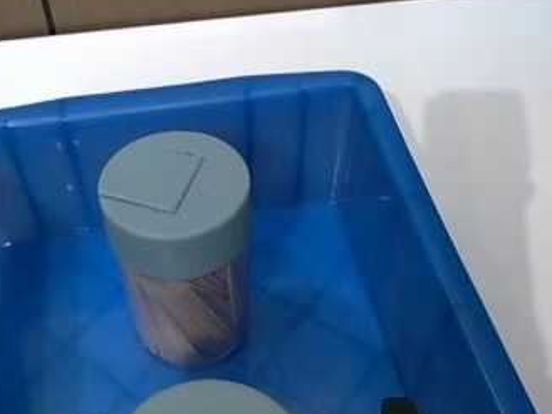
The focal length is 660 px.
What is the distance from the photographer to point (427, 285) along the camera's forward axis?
21.4 cm

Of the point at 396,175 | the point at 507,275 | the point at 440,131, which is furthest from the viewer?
the point at 440,131

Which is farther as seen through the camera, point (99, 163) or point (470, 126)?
point (470, 126)

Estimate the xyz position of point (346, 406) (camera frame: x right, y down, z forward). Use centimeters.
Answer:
(2.6, 7.4, 24.7)

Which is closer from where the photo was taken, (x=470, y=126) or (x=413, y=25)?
(x=470, y=126)

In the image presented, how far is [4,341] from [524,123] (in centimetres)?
28.4

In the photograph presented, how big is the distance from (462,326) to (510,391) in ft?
0.07

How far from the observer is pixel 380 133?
0.823 ft

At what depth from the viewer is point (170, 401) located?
0.537 ft

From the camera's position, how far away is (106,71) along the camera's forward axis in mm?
390

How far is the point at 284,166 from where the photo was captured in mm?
293

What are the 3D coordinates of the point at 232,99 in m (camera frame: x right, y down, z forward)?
(-0.018, -0.042, 0.262)

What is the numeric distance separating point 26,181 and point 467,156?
0.22 metres

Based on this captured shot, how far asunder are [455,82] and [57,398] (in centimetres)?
27.6

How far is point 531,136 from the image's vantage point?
361 mm

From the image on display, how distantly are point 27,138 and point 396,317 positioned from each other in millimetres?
156

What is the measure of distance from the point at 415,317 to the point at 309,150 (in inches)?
3.64

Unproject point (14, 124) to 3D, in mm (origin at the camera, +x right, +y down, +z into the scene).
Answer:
(-100, -31, 245)

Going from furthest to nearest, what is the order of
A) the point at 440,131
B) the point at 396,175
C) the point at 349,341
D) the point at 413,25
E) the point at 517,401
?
1. the point at 413,25
2. the point at 440,131
3. the point at 349,341
4. the point at 396,175
5. the point at 517,401

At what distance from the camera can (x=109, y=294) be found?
0.27 m

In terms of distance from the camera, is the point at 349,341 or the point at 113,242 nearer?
the point at 113,242

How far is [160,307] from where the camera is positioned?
21.9 centimetres

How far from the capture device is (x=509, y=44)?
418 mm
